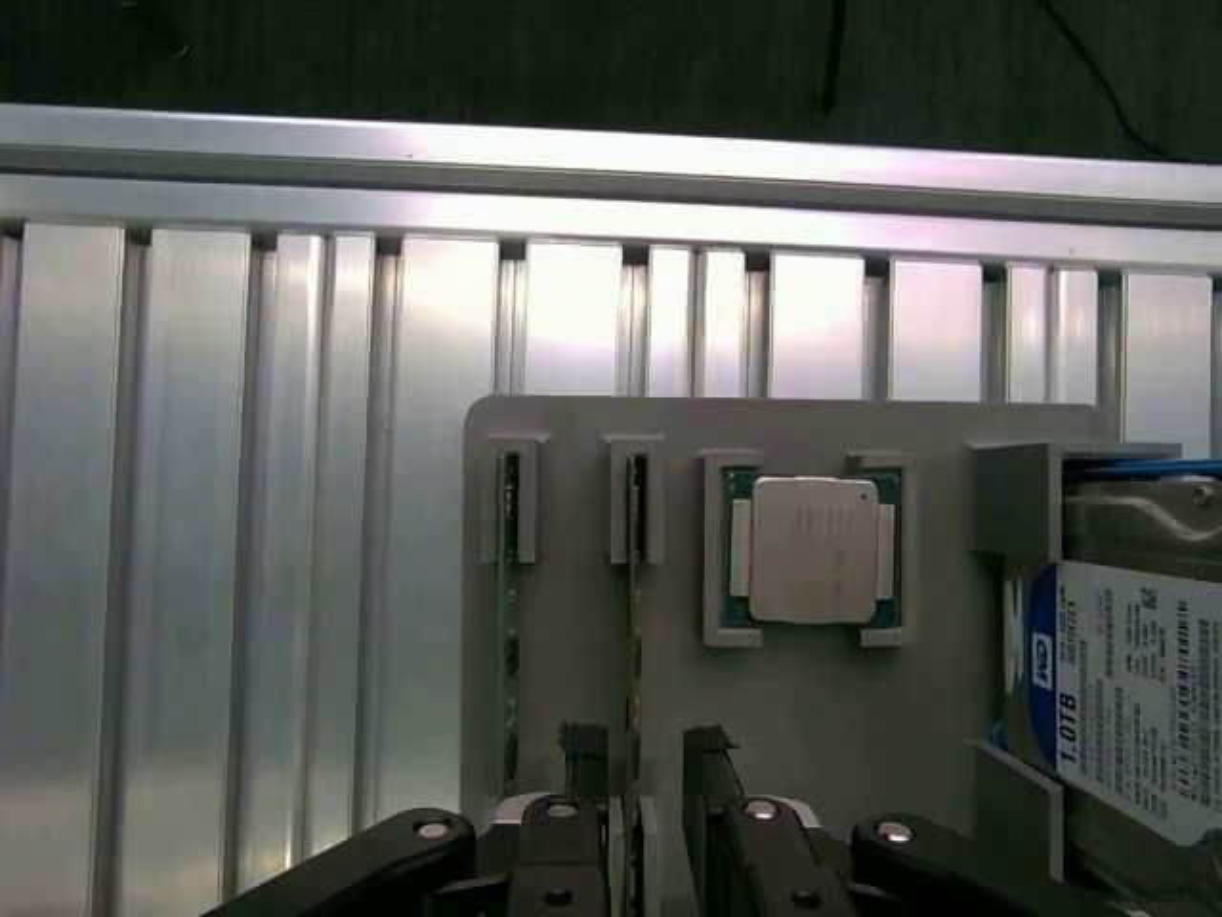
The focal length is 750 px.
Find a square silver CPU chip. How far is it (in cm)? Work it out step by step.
Pixel: (812, 524)
Edges: (812, 624), (815, 478)
Apparent span = √((815 − 812)² + (624 − 478)²) = 146 px
Real span ≈ 4.3 cm
Depth = focal length × real span ÷ apparent span = 750 × 4.3 ÷ 146 = 22.1 cm
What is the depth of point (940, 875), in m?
0.09
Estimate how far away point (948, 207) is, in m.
0.25
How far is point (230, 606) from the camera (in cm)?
23.5
